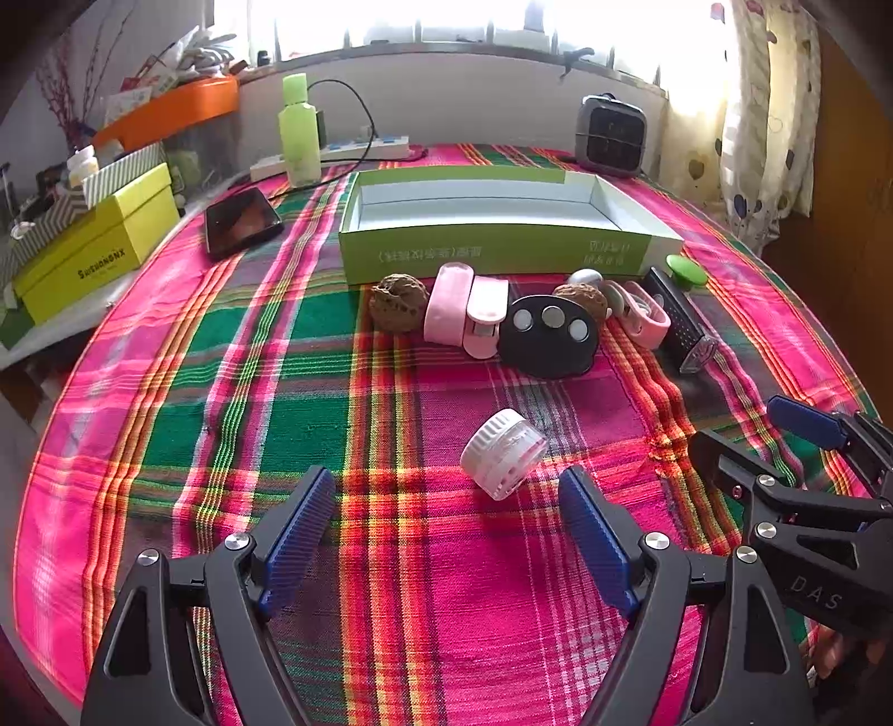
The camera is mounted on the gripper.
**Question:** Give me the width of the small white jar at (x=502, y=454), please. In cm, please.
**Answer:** 2.6cm

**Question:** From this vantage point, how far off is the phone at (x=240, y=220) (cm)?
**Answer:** 26.8cm

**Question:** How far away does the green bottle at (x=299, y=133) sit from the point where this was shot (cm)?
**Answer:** 30.9cm

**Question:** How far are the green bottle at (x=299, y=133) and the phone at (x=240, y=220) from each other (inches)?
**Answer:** 5.9in

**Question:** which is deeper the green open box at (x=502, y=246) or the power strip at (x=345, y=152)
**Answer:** the power strip

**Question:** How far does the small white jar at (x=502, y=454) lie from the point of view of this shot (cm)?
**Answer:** 10.2cm

